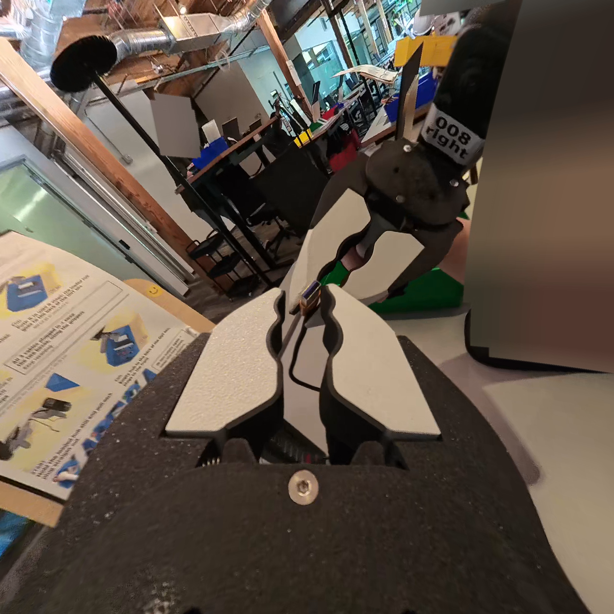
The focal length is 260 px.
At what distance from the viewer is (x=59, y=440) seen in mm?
348

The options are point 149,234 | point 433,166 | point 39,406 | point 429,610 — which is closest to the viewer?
point 429,610

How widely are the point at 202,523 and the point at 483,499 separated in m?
0.054

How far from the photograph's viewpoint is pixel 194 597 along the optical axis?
37 mm

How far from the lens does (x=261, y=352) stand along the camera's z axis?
0.086 m

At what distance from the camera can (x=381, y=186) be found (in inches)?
6.80

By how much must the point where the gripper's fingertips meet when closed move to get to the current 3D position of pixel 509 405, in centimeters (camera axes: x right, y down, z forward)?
(25.3, 13.1, 17.6)

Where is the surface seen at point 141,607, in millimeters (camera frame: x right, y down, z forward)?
(-23, 43, 36)

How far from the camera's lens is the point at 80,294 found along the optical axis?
16.57 inches

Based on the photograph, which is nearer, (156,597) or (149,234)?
(156,597)

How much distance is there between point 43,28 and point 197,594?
12.503ft

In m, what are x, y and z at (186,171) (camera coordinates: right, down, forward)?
(-1.252, -1.401, 2.671)

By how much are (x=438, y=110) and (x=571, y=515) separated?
360 millimetres

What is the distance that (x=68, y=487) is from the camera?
338 mm

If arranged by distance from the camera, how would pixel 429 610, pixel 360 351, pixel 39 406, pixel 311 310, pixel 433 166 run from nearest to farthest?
pixel 429 610 < pixel 360 351 < pixel 311 310 < pixel 433 166 < pixel 39 406

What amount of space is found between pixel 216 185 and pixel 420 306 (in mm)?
2543

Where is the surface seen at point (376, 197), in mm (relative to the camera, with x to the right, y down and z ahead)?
(48, -76, 177)

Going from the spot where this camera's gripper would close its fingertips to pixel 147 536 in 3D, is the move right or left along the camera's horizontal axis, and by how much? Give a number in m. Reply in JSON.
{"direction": "left", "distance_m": 0.026}

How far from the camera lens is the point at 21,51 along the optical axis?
7.668ft

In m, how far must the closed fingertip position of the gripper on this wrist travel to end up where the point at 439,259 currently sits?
0.094

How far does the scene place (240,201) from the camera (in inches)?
116.35

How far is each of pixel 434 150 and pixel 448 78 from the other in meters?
0.054

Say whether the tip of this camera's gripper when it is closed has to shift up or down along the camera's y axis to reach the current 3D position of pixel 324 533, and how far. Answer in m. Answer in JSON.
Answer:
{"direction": "down", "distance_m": 0.047}

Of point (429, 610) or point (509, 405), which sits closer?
point (429, 610)

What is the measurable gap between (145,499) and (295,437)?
330 mm

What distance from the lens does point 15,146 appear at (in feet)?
9.531

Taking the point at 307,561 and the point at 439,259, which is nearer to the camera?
the point at 307,561
